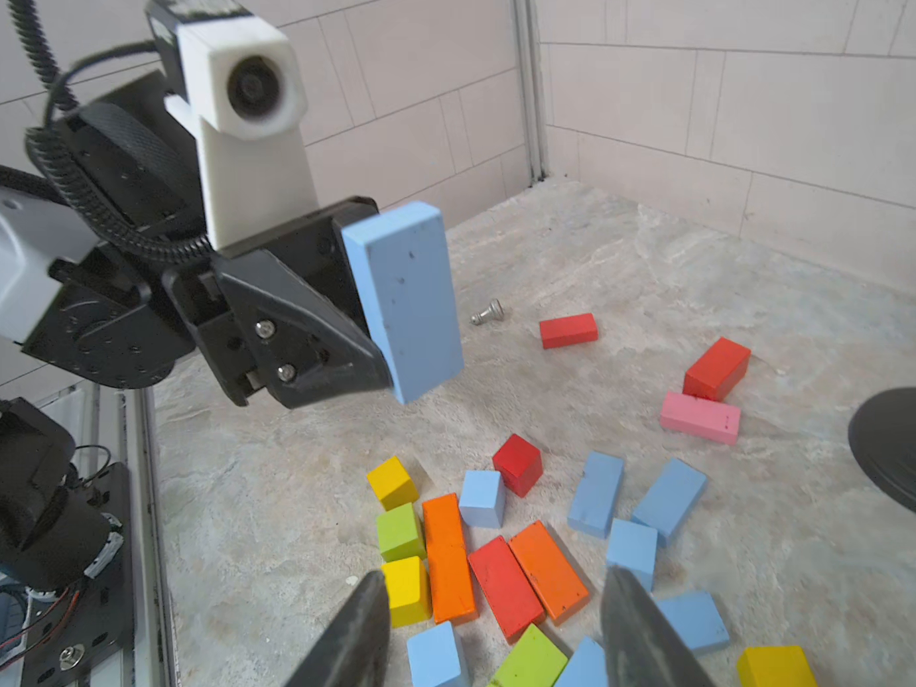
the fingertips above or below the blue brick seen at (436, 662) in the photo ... Above.
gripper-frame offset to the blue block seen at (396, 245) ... Left 32 mm; up 48 mm; forward 72 mm.
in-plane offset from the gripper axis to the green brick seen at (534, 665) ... Right 22 mm; down 208 mm.
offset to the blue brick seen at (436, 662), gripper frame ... Left 38 mm; down 203 mm; forward 98 mm.
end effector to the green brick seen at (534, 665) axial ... 99 mm.
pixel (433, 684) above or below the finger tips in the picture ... Below.
